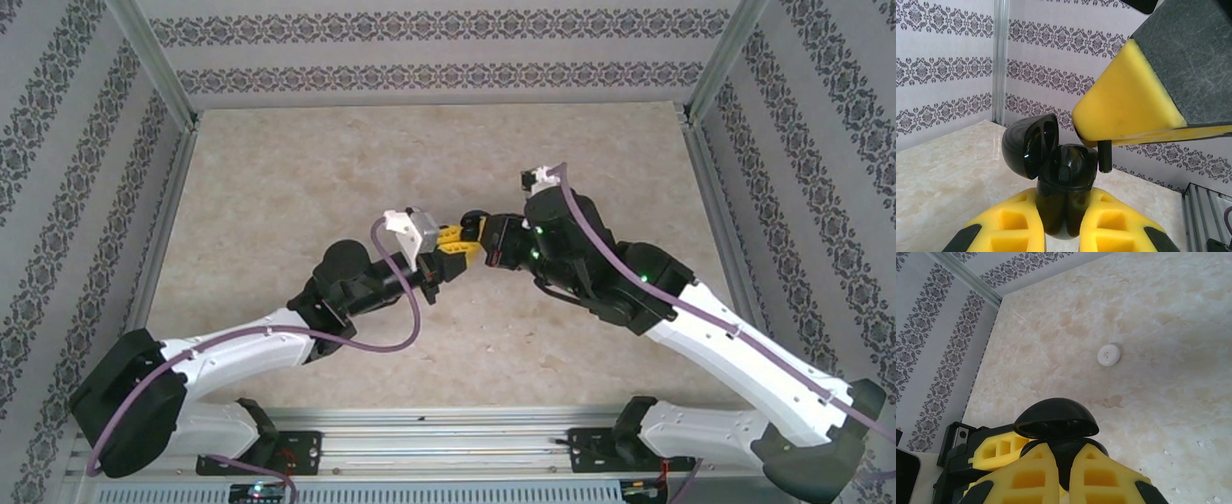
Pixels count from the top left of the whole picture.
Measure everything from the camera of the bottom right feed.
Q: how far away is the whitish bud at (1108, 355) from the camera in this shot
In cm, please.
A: The depth is 43.5 centimeters.
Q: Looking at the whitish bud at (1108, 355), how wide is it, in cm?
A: 4.9 centimeters
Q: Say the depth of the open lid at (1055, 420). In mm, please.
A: Maybe 99 millimeters.
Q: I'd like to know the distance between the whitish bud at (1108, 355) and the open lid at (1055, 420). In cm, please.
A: The distance is about 35.8 centimeters.
